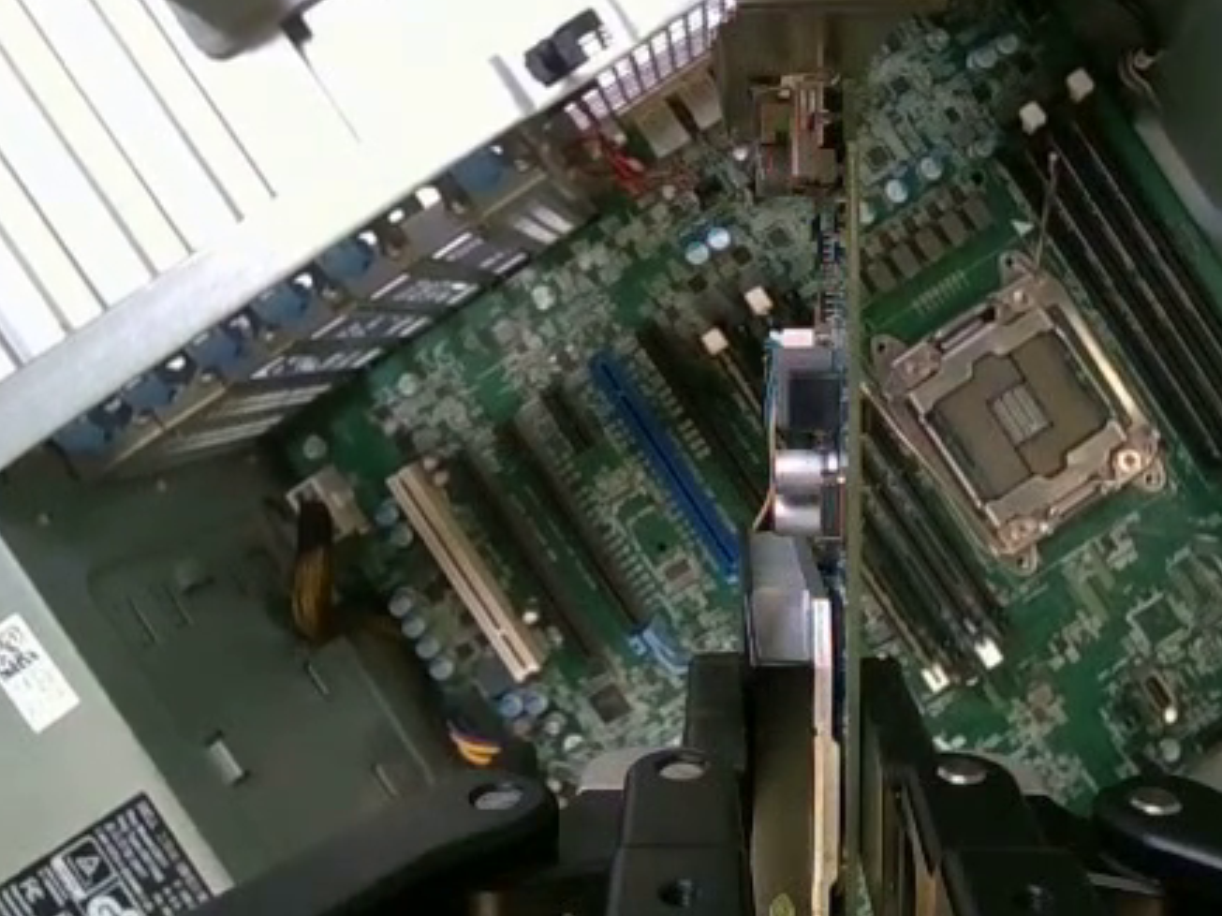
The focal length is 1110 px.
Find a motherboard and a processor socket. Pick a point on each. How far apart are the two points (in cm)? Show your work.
Motherboard: at (1125, 546), depth ≈ 40.1 cm
Processor socket: at (1012, 406), depth ≈ 39.9 cm
Difference across the image ≈ 6.6 cm
Depth difference = 40.1 − 39.9 = 0.2 cm
Distance = √(difference across the image² + depth difference²) = √(6.6² + 0.2²) = 6.6 cm
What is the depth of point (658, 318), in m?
0.400
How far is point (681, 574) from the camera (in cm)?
40.1
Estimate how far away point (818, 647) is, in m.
0.150
